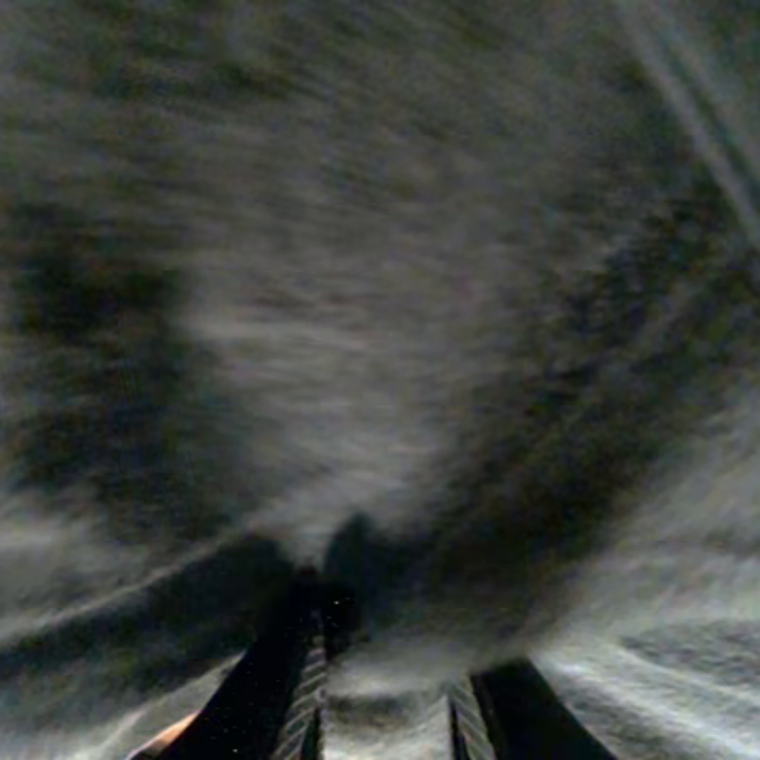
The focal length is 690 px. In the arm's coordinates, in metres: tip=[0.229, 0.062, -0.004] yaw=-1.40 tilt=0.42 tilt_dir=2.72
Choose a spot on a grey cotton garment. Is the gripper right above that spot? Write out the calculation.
Grey cotton garment: pixel (518, 307)
Where the gripper would land: (383, 624)
Gap right in the image ~ 0.010 m
Gap up in the image ~ 0.054 m
Image right, in the arm's axes = (cos(yaw), sin(yaw)) = (cos(-1.40), sin(-1.40)) = (0.170, -0.985)
Image up, in the arm's axes = (-sin(yaw), cos(yaw)) = (0.985, 0.170)
Move = gap right * image right + gap up * image up = 0.010 * (0.170, -0.985) + 0.054 * (0.985, 0.170) = (0.055, -0.001) m
Target = tip + move = (0.229, 0.062) + (0.055, -0.001) = (0.284, 0.061) m
Length of the move = sqrt(0.055**2 + (-0.001)**2) = 0.055 m
Lined up (within 0.02 m)? 0.055 >= 0.02, so no
